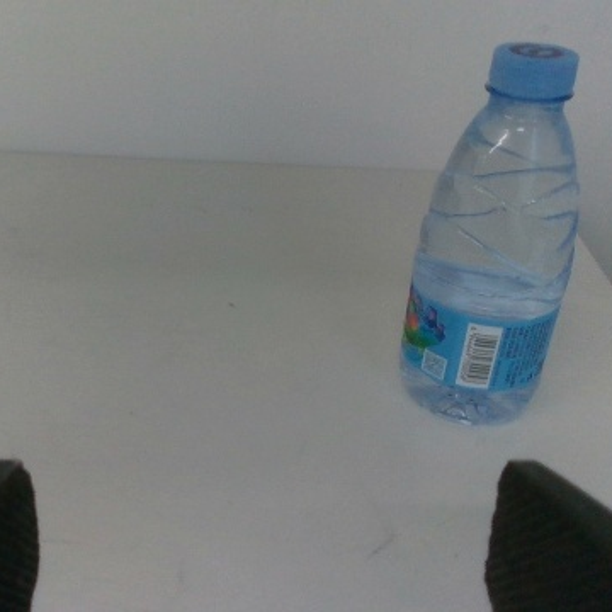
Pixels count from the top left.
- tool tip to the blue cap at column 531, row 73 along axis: 19.9cm
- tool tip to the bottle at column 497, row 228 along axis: 20.5cm
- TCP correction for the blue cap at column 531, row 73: 10.5cm to the right, 5.2cm up
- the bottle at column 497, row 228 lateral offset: 10.2cm to the right
